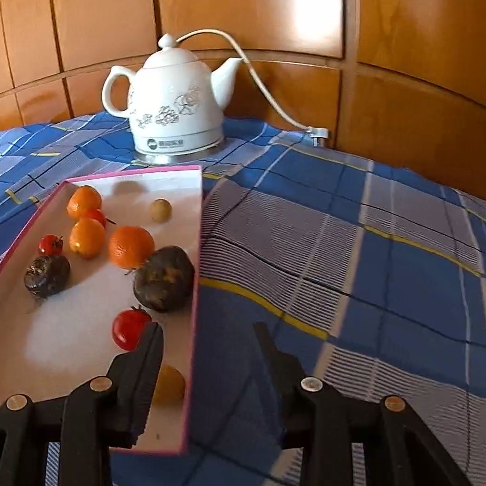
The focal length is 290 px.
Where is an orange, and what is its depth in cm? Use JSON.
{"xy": [132, 244], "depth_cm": 22.5}
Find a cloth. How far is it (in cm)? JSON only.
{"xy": [397, 282], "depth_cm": 22.5}
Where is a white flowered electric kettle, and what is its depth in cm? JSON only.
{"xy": [179, 101], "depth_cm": 35.7}
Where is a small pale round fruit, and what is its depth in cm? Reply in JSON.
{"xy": [160, 208], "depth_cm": 28.8}
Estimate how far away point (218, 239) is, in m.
0.267
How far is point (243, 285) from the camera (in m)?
0.226
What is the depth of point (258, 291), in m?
0.222
